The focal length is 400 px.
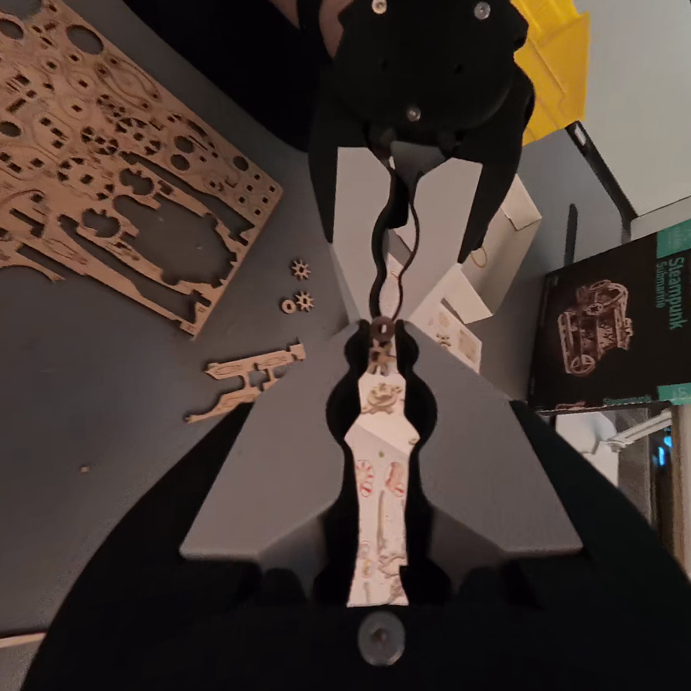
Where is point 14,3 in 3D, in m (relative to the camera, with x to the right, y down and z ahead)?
(-0.167, -0.175, 0.233)

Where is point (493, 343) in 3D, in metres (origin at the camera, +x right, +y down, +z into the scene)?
(0.161, -0.002, 0.414)

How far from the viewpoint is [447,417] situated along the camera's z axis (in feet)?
0.289

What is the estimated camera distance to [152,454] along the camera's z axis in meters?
0.223

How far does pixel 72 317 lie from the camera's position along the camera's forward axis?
217 millimetres

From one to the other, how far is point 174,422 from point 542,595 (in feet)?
0.708

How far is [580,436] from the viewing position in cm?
47.7

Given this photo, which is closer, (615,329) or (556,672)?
(556,672)

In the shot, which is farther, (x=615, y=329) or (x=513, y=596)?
(x=615, y=329)

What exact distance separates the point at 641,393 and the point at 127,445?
1.281ft

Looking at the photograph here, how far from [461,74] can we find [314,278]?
0.560 feet

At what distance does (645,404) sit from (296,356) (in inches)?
12.20

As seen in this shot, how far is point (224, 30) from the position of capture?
28.4 centimetres

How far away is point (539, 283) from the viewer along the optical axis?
0.495 m

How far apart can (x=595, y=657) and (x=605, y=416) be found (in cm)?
60.2

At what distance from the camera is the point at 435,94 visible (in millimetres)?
160

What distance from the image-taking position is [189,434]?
0.235 m

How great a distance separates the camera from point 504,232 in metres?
0.468

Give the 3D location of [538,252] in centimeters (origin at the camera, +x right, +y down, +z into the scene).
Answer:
(25.6, -12.2, 50.8)
